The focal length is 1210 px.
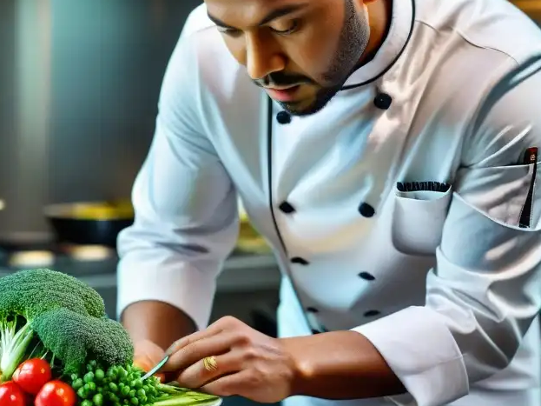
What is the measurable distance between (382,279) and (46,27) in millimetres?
2183

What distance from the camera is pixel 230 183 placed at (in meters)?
2.10

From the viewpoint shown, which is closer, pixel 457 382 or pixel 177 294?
pixel 457 382

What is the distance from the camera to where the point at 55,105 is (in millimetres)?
3863

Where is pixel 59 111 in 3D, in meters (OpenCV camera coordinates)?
(-0.68, -0.29, 3.87)

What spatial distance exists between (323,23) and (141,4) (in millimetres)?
2504

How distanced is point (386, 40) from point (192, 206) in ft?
1.52

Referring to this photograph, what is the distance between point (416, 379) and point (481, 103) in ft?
1.38

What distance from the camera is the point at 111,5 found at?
3.93 meters

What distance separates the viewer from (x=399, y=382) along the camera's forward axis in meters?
1.61

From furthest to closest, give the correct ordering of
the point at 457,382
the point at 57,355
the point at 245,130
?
the point at 245,130
the point at 457,382
the point at 57,355

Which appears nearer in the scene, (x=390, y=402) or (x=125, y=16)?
(x=390, y=402)

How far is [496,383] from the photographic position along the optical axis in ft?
6.79

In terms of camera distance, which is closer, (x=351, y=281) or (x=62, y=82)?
(x=351, y=281)

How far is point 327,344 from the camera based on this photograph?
160 centimetres

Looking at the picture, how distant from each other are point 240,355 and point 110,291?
67.6 inches

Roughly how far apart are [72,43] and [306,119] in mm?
2168

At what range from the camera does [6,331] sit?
143 centimetres

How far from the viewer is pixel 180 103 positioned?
2.00 m

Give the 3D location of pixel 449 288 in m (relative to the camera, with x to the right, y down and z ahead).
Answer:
(0.25, 0.12, 1.69)

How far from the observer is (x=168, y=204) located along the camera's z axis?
2.05 meters

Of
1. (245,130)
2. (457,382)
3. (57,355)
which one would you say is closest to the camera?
(57,355)

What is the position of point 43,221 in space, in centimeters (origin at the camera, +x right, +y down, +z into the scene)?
(-73, 6, 385)
